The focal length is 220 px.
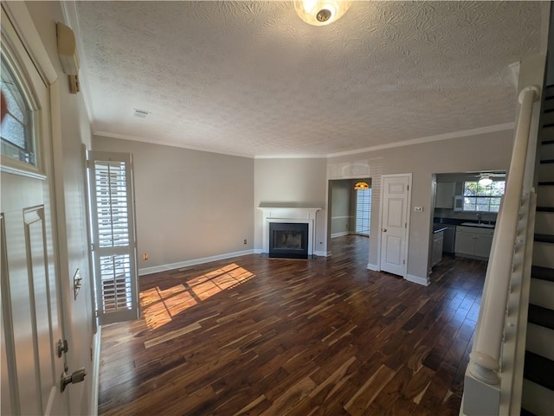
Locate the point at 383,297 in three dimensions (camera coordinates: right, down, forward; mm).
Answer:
(1728, 1453, 3535)

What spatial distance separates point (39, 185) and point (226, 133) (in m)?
3.13

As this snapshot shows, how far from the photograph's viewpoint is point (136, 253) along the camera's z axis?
251cm

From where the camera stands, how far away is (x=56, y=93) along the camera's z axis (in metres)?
1.01

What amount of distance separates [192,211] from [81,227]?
3.16 metres

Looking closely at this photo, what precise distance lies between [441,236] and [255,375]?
5.23 meters

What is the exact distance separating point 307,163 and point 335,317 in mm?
3829

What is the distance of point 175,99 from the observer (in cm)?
242

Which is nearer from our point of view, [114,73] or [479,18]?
[479,18]

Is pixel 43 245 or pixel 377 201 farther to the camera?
pixel 377 201

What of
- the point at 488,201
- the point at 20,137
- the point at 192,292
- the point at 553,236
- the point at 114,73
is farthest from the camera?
the point at 488,201

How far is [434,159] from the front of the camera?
3.83m

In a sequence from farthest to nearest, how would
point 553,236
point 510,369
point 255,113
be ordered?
point 255,113, point 553,236, point 510,369

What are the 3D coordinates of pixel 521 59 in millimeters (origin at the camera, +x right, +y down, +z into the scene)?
(1859, -1132, 1648)

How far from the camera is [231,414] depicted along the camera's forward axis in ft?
5.44

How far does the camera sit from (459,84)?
6.66 ft

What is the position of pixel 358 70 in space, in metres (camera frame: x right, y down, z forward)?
(0.69, -1.17, 1.84)

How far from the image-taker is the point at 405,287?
3.89 metres

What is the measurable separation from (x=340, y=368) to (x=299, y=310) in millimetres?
1062

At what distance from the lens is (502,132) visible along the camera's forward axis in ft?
10.4

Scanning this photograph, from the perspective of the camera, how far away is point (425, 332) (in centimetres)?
265

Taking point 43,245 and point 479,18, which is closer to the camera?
point 43,245

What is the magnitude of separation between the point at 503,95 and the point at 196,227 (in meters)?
5.21
